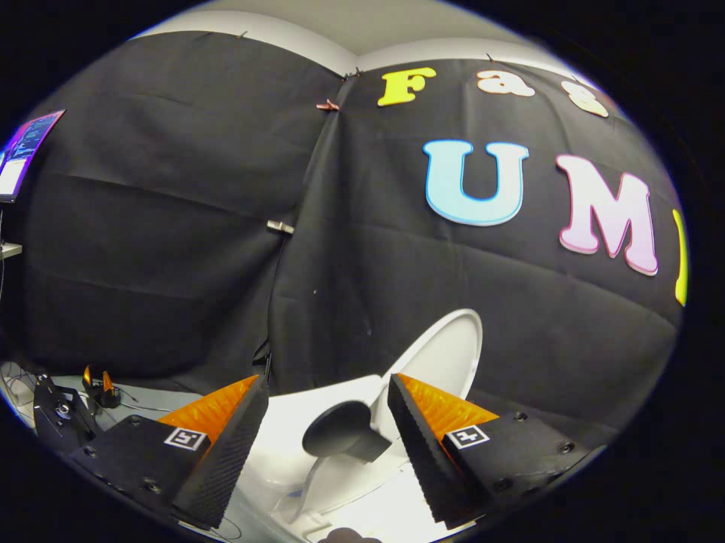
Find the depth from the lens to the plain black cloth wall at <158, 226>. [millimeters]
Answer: 569 millimeters
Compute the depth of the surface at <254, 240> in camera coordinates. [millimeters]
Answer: 862 millimeters
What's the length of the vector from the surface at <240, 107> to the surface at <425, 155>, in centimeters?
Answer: 71.2 centimeters
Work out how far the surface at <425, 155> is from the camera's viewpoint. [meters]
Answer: 0.749 meters
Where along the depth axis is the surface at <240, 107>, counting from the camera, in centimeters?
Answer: 64.1 centimeters
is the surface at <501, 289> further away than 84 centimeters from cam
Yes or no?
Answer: no
